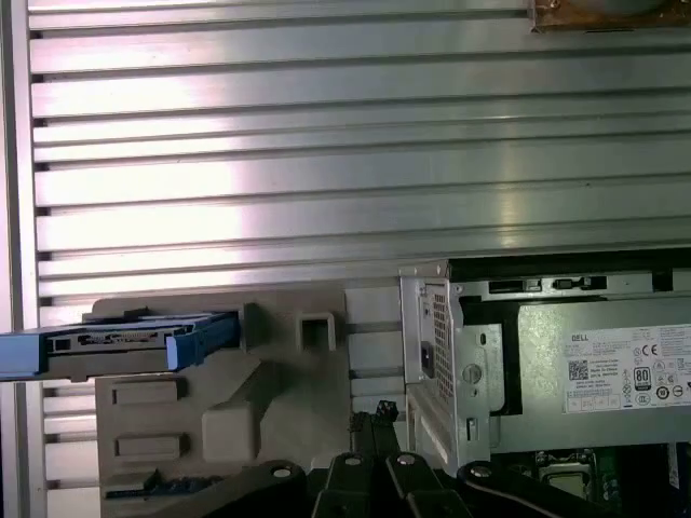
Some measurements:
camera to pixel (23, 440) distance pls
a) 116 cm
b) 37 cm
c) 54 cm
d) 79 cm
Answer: b)
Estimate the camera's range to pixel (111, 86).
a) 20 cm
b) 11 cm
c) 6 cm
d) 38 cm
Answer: d)
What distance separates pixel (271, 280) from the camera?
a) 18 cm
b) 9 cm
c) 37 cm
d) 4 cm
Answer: c)
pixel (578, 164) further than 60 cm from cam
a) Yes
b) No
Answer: b)
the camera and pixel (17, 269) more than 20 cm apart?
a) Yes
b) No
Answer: a)
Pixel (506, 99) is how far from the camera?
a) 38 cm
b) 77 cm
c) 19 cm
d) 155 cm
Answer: a)
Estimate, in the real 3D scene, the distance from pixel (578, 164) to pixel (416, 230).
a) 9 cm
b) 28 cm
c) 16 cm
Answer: c)
